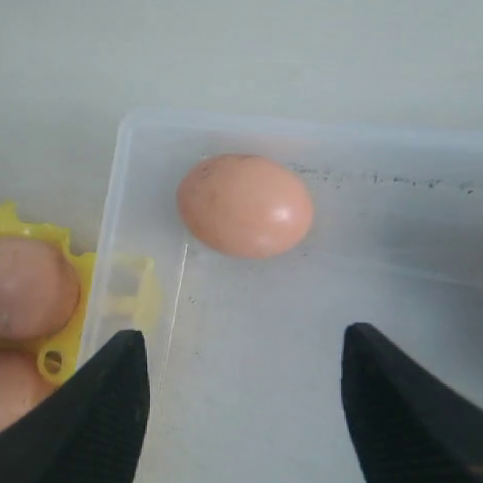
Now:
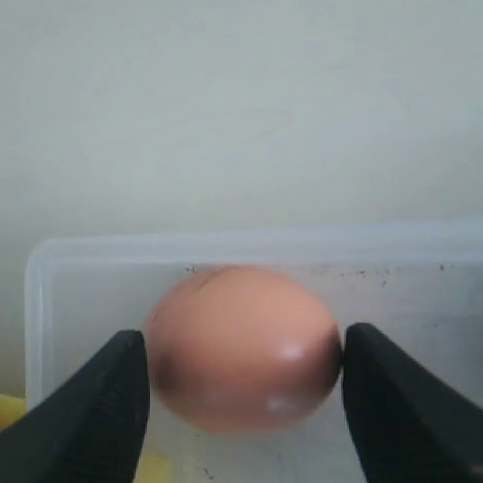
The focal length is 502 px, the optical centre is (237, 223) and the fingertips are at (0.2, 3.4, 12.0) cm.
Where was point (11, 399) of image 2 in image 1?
[52, 227]
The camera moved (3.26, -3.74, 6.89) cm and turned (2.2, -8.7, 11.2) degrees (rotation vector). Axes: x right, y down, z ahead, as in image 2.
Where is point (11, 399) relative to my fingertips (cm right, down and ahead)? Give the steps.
In image 1: (52, 227)
Lens distortion: small
Corrected for the turn = (52, 227) rotated by (-2.2, 8.7, -11.2) degrees = (140, 273)
Disparity in x = 140 - 11 = 129 px
Pixels from centre = 140 - 237 = -97 px
Depth = (focal length · move right - pixels from centre · move ahead) / disparity = (502 · 3.26 - (-97) · 6.89) / 129 = (1636.52 - (-668.33)) / 129 = 2304.85 / 129 = 17.9 cm
Right of the camera = (x - centre x) · depth / focal length = (11 - 237) · 17.9 / 502 = -8.1 cm
Down from the camera = (y - centre y) · depth / focal length = (399 - 223) · 17.9 / 502 = 6.3 cm
Offset = (right, down, depth) - fingertips = (-8.1, 6.3, 17.9) - (0.2, 3.4, 12.0) = (-8.3, 2.9, 5.9) cm
If I closed now, would that point be between the fingertips? no
